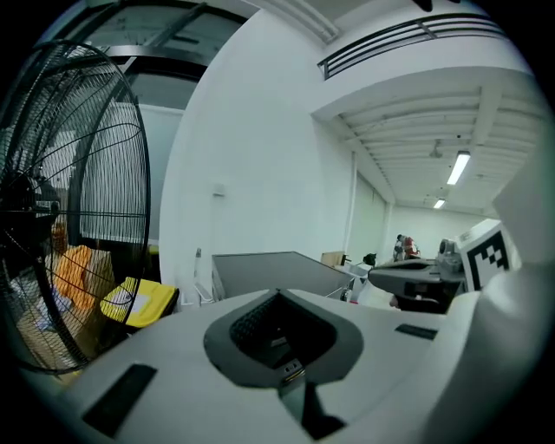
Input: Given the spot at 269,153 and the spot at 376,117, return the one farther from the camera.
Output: The farther one is the spot at 376,117.
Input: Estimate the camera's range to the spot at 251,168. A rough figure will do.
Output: It's about 99 centimetres away.
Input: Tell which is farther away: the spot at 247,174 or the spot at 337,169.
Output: My answer is the spot at 337,169.
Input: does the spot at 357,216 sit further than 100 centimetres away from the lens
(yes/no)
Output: Yes.
